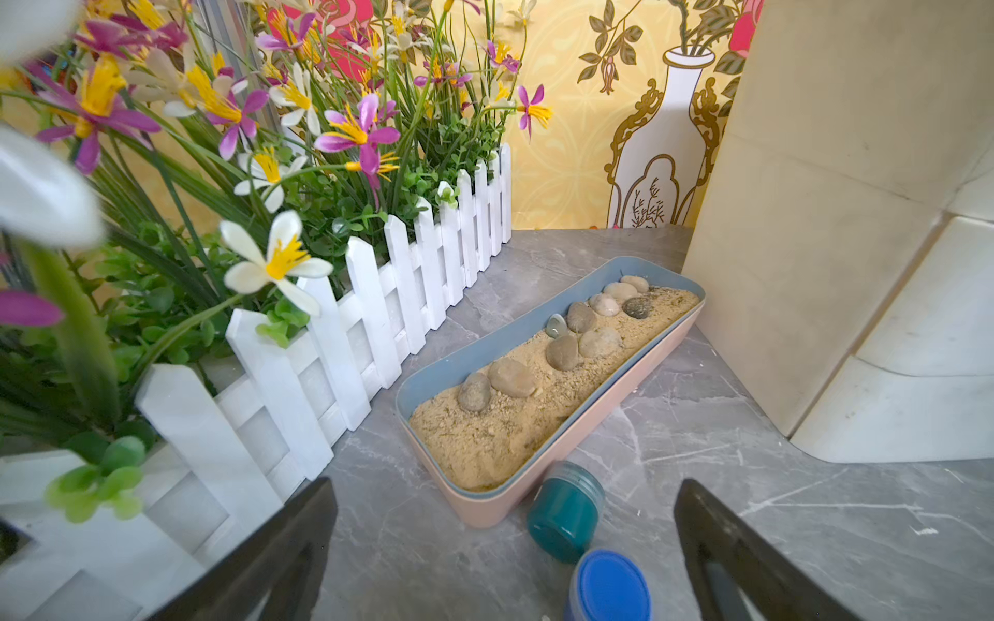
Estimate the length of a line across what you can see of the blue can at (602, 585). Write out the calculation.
Real span ≈ 3.3 cm
Opposite edges: (570, 585), (647, 585)
Span in the image = 647 − 570 = 77 px
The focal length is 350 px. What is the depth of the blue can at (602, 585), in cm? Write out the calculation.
Distance = focal length × real span ÷ span in the image = 350 × 3.3 ÷ 77 = 15.0 cm
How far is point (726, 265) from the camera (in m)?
0.293
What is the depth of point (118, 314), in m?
0.148
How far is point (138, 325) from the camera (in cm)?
15.2
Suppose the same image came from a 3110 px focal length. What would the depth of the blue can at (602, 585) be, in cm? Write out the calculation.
Distance = focal length × real span ÷ span in the image = 3110 × 3.3 ÷ 77 = 133.3 cm
